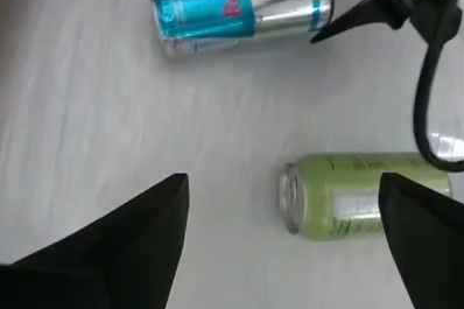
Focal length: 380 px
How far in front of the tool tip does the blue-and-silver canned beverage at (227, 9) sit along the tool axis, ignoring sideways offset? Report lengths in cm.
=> 18 cm.
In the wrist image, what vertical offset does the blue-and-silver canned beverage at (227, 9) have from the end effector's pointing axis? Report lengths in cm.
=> Up 4 cm.
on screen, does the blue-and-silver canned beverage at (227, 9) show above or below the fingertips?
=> Above.
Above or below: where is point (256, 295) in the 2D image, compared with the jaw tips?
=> Below.
